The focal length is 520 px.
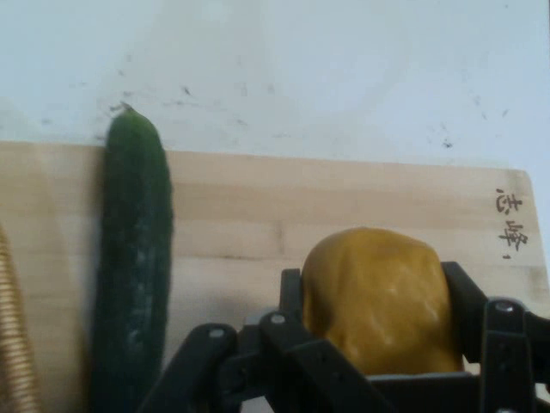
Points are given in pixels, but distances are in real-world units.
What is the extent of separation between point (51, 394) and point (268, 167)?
0.176m

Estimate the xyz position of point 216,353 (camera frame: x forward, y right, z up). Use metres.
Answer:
(0.124, -0.014, -0.035)

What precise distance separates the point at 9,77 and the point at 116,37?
73 mm

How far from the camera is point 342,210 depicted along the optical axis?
335 millimetres

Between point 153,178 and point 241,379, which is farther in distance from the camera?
point 153,178

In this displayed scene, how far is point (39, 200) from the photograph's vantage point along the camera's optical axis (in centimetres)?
29.9

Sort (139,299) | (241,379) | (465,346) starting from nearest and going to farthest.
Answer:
1. (241,379)
2. (465,346)
3. (139,299)

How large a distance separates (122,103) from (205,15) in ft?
0.294

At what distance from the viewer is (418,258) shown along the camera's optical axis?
166mm

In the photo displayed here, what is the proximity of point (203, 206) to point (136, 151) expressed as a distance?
0.053 meters

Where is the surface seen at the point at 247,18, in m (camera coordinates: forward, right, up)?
(0.375, -0.020, 0.135)

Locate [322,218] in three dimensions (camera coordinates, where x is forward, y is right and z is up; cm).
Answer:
(33.1, 3.0, -0.8)

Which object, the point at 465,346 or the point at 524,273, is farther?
the point at 524,273

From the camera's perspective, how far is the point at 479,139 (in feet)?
1.224

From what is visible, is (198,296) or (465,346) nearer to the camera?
(465,346)

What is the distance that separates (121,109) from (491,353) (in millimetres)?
286

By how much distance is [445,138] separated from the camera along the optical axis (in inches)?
14.52

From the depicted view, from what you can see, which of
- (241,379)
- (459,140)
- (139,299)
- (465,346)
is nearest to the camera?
(241,379)

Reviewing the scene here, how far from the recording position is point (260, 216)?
0.325 metres

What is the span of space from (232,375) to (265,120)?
246 mm

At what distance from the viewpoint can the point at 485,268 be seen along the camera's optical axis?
0.327m

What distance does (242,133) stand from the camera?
346 mm

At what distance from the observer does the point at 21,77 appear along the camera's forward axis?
335mm
